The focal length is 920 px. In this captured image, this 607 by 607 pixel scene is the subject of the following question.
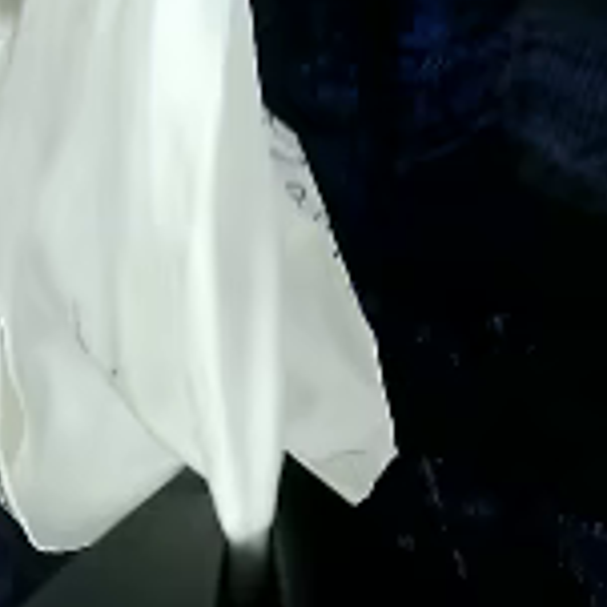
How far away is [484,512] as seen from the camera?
0.518 m

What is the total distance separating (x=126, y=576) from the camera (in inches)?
5.23

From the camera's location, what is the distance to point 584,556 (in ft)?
1.706

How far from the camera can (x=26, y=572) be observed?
1.538ft

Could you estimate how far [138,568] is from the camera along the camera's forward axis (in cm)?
13.6

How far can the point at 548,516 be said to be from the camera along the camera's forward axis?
0.523 meters

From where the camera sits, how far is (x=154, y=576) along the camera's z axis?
136 millimetres

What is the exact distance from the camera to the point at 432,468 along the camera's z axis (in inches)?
20.48

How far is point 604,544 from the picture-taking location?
52.3 centimetres
